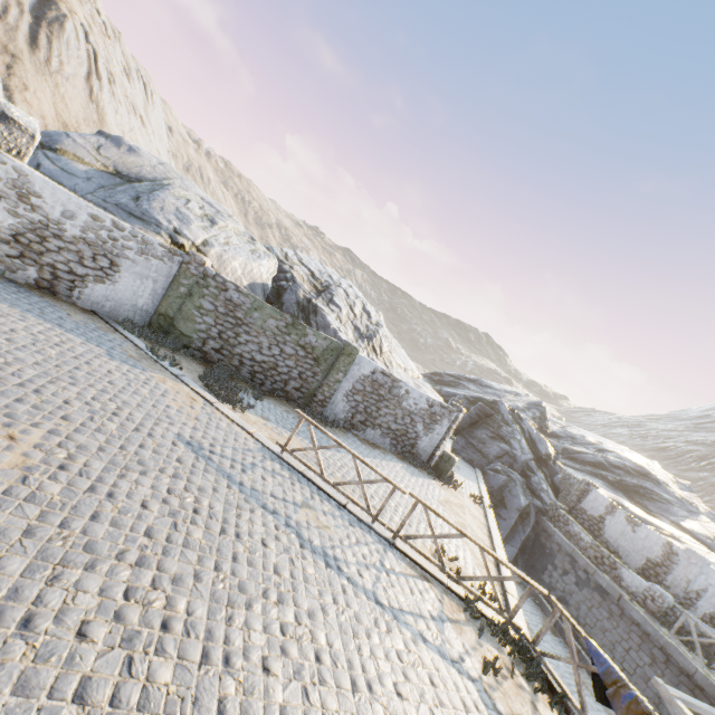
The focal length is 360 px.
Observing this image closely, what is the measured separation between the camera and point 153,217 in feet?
41.8

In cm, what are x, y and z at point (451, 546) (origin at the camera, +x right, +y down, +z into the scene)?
(268, 537, 1013)

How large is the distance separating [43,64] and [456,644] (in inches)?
1635

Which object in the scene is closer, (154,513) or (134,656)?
(134,656)

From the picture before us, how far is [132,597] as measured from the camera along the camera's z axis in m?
4.09

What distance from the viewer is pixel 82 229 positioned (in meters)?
10.5

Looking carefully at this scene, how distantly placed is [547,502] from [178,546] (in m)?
22.4

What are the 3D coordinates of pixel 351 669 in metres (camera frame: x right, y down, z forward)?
(-0.08, 4.19, 4.80)

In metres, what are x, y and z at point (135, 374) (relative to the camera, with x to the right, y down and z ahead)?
(-5.62, 0.44, 9.06)

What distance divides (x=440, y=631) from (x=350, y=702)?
2793 mm

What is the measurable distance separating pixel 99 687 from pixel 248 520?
3200 mm

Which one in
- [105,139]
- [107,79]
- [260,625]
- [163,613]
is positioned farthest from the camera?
[107,79]

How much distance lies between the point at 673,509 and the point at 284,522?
33128mm

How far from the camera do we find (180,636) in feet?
13.1

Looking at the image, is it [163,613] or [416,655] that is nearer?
[163,613]

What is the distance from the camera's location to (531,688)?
21.2ft

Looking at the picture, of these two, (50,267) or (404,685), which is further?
(50,267)

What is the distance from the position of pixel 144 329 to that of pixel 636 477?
1406 inches

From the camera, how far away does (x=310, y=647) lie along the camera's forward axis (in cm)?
476

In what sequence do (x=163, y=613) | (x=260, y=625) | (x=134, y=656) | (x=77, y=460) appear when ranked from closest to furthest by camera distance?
(x=134, y=656) < (x=163, y=613) < (x=260, y=625) < (x=77, y=460)

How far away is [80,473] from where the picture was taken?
5293mm

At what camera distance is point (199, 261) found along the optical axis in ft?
39.3

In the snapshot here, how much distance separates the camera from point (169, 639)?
3902mm
